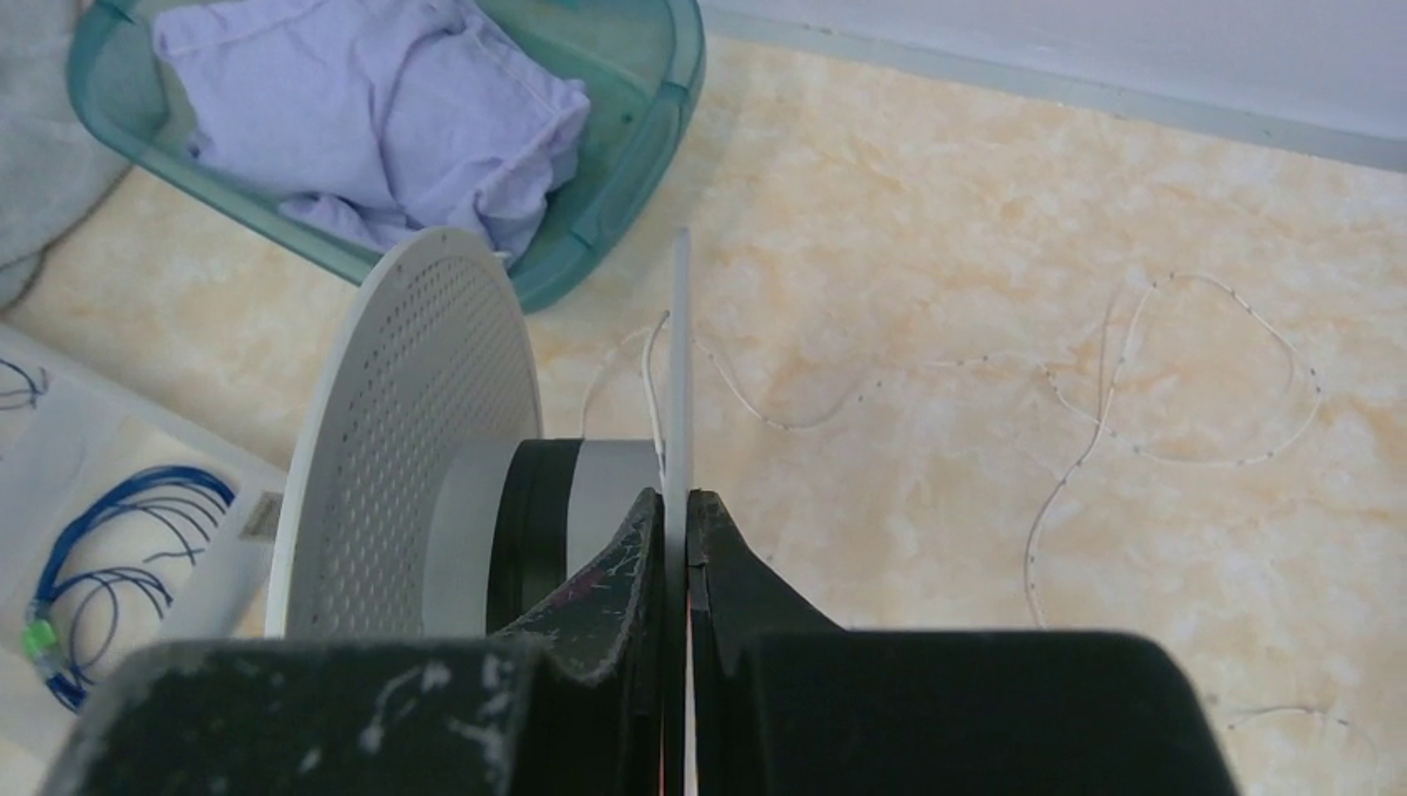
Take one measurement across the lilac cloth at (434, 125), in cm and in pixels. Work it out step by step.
Actual size ≈ 23.3 cm
Edges: (196, 117), (581, 131)
Size in the image = √((581 − 196)² + (131 − 117)²) = 385 px
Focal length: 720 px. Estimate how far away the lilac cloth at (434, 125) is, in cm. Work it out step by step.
Distance from the camera = focal length × actual size ÷ size in the image = 720 × 23.3 ÷ 385 = 43.6 cm
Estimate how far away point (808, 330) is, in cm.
43.4
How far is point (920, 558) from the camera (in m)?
0.398
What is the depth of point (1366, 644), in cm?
36.7
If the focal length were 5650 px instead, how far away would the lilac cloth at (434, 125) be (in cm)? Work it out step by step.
Distance from the camera = focal length × actual size ÷ size in the image = 5650 × 23.3 ÷ 385 = 341.9 cm
